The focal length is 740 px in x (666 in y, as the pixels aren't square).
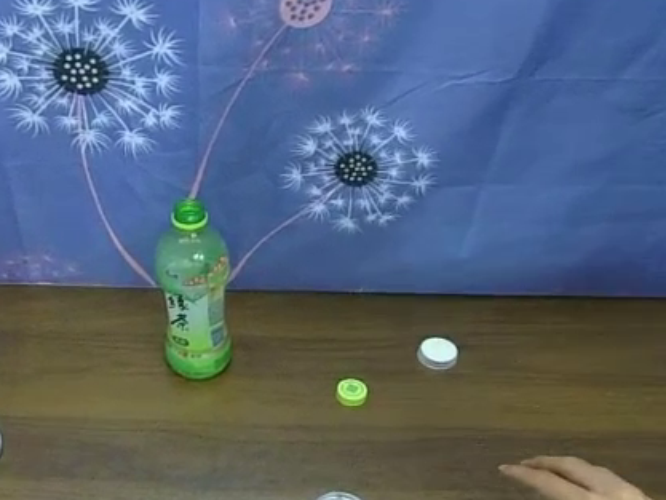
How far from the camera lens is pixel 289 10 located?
61.1cm

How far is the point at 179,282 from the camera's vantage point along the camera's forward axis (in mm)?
636

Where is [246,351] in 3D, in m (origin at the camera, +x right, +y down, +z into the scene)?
(-0.093, 0.120, 0.777)

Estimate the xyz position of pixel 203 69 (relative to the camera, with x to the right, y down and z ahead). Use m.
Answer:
(-0.111, -0.167, 0.635)

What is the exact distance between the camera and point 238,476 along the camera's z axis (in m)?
0.62

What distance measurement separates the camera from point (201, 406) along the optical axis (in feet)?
2.27

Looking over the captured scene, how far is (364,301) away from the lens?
851 millimetres

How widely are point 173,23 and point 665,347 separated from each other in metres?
0.61

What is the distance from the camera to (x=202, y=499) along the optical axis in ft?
1.97

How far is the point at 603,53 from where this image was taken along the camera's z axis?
2.204ft

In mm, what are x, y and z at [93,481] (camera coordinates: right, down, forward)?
(-207, 221, 601)

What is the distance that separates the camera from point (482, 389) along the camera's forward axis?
2.444ft

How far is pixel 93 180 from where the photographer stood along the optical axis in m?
0.72

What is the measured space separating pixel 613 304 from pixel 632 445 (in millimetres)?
216
